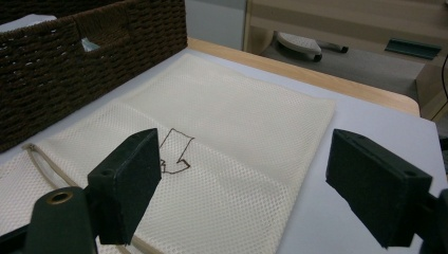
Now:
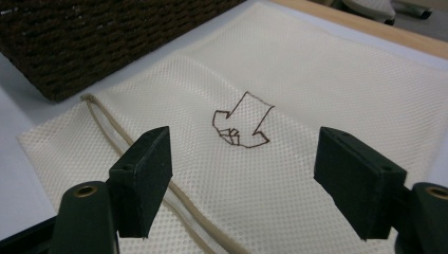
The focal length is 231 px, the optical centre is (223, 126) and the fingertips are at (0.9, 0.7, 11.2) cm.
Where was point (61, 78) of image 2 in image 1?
[2, 132]
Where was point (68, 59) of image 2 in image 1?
[8, 115]
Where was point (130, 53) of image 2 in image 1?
[71, 104]
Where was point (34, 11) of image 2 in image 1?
out of view
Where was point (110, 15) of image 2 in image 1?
[50, 75]
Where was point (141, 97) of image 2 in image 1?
[80, 142]
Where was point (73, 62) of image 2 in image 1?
[14, 117]
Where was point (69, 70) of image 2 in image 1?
[10, 124]
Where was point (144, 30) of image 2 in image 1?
[84, 84]
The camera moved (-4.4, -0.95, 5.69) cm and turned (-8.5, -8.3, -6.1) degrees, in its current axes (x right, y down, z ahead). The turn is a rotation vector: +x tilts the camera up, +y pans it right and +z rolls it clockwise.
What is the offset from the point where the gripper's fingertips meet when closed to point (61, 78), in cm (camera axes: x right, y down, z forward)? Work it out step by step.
In image 1: (2, 132)
Lens distortion: small
Without the rotation = (2, 132) rotated by (8.5, 8.3, 6.1) degrees = (58, 79)
Parallax in x = 58 - 61 = -3 px, too small to triangulate
Depth by eye ≈ 23.8 cm
Right of the camera ≈ -16.9 cm
Down from the camera ≈ -5.0 cm
Offset = (right, down, depth) - fingertips = (-16.9, -5.0, 23.8) - (0.9, 0.7, 11.2) = (-17.8, -5.7, 12.6) cm
Between the fingers? no
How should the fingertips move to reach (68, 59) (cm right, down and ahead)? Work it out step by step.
In image 1: (8, 115)
Lens distortion: small
Without the rotation = (8, 115) rotated by (8.5, 8.3, 6.1) degrees = (63, 64)
Parallax in x = 63 - 68 = -5 px, too small to triangulate
Depth by eye ≈ 23.4 cm
Right of the camera ≈ -16.0 cm
Down from the camera ≈ -6.9 cm
Offset = (right, down, depth) - fingertips = (-16.0, -6.9, 23.4) - (0.9, 0.7, 11.2) = (-16.9, -7.6, 12.2) cm
Between the fingers? no
